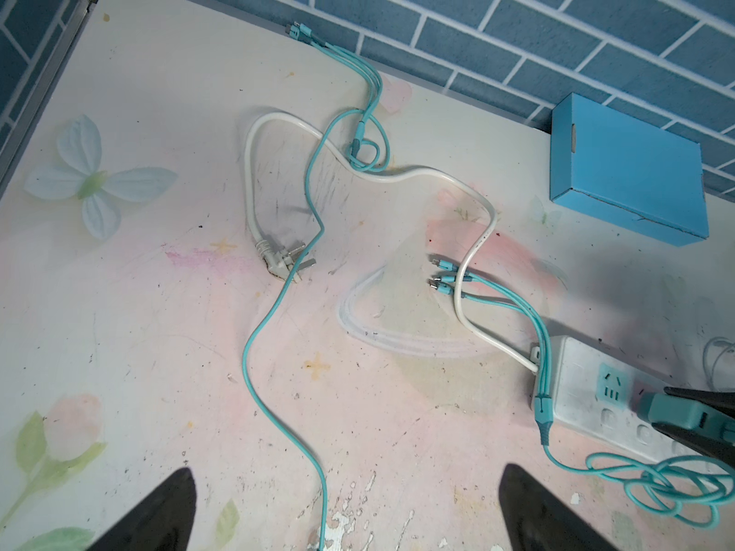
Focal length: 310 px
**Looking at this photo, is point column 203, row 174 or point column 493, row 99 farther from where the picture was taken? Format: JSON**
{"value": "point column 493, row 99"}

**Looking at this photo, is point column 59, row 351 or point column 497, row 184 farther from where the picture was taken? Format: JSON**
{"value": "point column 497, row 184"}

**Point column 289, row 32 — depth? Use cm. Format: JSON**
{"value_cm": 36.0}

**Distance from point column 203, row 174 to point column 296, row 24? Use cm. Format: JSON**
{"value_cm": 19.3}

